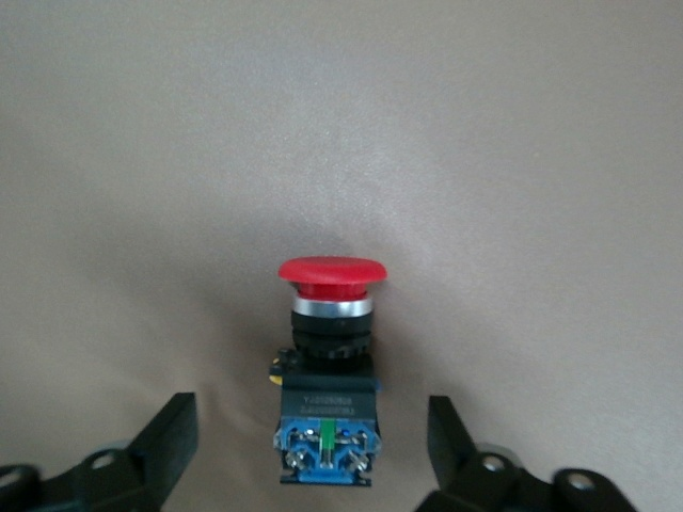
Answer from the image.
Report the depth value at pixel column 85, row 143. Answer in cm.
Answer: 16.4 centimeters.
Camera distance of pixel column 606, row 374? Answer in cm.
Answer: 16.9 centimeters.
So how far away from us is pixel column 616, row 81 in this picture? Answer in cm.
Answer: 16.4 centimeters.
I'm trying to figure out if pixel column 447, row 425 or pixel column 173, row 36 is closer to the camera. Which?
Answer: Pixel column 447, row 425.
